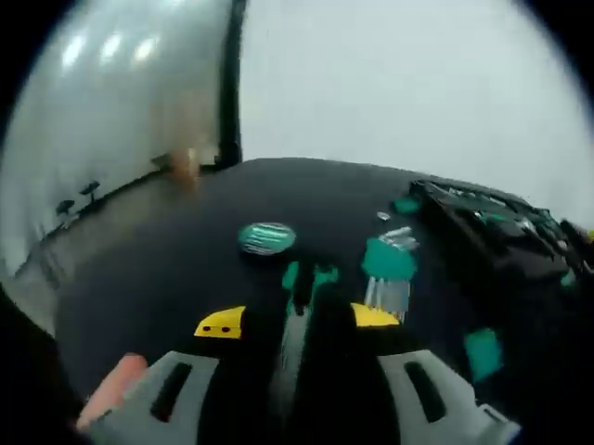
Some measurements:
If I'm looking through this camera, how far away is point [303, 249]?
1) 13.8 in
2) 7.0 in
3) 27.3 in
2
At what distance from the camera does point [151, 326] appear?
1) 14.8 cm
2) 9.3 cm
2
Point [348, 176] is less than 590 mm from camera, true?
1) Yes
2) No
1
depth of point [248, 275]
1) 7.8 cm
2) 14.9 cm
2
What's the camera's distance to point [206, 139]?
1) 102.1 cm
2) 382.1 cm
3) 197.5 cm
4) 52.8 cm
4
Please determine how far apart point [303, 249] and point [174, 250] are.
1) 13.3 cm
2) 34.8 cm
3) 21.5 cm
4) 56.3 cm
1
